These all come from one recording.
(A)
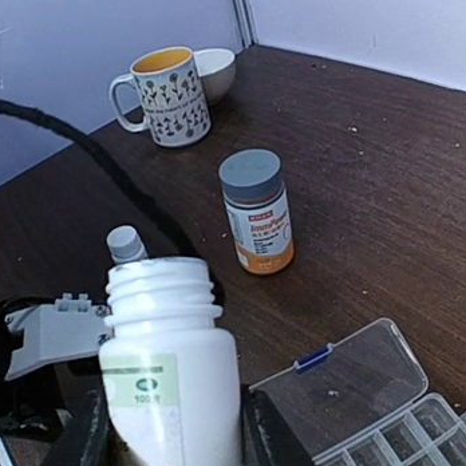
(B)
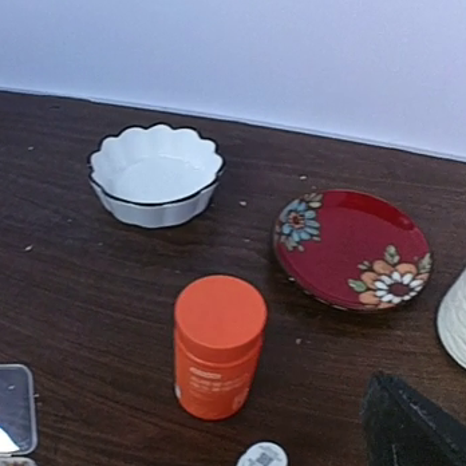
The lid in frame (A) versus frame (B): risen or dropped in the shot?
Risen
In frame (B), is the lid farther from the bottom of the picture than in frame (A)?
No
